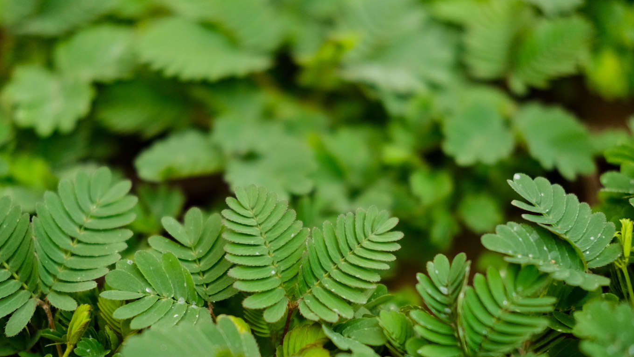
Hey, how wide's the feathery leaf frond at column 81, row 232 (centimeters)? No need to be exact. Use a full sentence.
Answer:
For the feathery leaf frond at column 81, row 232, the width is 2 centimeters.
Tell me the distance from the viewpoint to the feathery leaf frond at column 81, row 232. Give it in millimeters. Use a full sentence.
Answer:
Along the camera's viewing axis, the feathery leaf frond at column 81, row 232 is 154 millimeters out.
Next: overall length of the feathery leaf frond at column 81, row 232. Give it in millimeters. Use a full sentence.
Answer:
The physical length of the feathery leaf frond at column 81, row 232 comes to roughly 32 millimeters.
